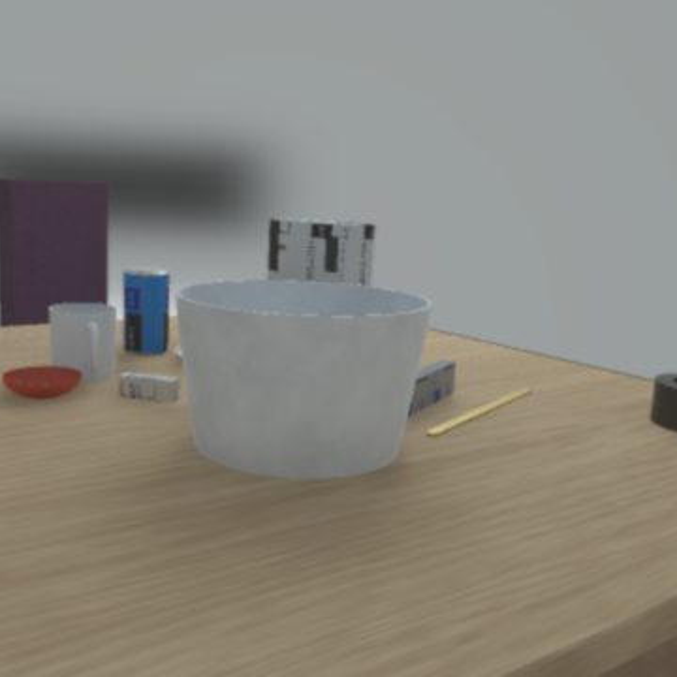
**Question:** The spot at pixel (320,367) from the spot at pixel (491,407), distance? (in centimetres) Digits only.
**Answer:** 35.6

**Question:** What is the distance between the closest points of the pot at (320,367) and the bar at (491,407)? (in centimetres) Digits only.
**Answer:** 4.0

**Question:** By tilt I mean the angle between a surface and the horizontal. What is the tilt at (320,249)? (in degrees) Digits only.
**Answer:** 90

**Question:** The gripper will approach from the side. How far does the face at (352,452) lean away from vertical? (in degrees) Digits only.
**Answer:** 9

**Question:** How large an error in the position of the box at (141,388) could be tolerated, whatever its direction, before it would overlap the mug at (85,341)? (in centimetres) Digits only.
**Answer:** 3.9

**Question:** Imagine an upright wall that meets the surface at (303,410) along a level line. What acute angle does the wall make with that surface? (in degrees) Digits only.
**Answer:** 9

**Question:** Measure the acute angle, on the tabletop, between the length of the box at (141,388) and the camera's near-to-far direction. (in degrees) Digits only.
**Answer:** 80

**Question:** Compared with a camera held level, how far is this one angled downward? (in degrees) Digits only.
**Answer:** 11

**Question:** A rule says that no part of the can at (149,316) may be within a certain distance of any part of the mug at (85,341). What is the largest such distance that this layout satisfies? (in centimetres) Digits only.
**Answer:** 9.5

